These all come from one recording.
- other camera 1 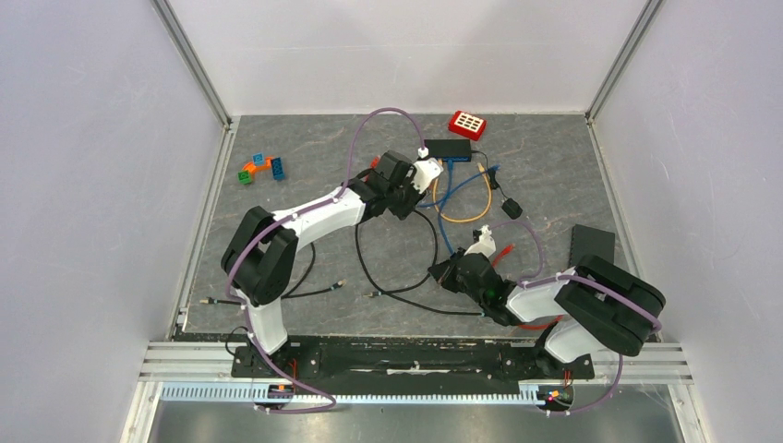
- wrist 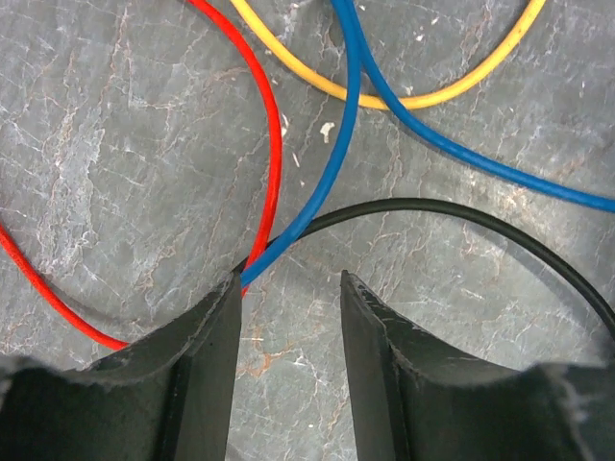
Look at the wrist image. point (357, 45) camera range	20.3 centimeters
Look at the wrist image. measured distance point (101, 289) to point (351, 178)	16.3 centimeters
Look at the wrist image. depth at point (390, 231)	22.3 centimeters
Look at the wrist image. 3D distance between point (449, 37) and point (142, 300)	22.1 centimeters
